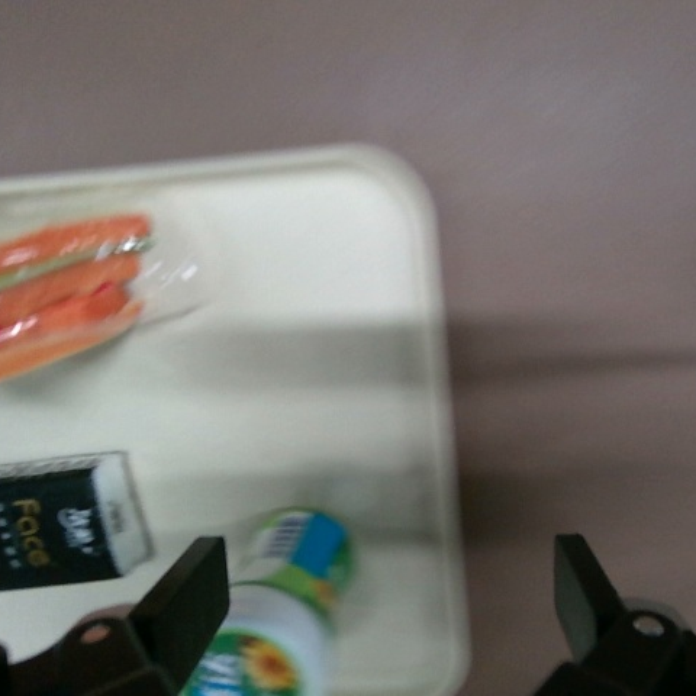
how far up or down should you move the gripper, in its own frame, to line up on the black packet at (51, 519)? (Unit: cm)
You'd move 3.2 cm down.
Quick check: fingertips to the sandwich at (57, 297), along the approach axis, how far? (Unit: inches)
2.5 in.
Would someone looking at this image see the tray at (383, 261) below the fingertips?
No.
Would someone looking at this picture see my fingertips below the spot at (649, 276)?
Yes.
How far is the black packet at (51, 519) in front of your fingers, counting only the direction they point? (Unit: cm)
8.2 cm more.
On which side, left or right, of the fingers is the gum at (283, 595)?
Hmm, left.
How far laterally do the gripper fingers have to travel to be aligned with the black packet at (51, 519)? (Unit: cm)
For the black packet at (51, 519): 15.6 cm left.
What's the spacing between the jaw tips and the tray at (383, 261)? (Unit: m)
I estimate 0.127 m.
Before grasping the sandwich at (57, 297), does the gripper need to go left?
yes
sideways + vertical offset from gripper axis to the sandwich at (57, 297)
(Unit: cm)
Move 13.4 cm left and 6.5 cm up.
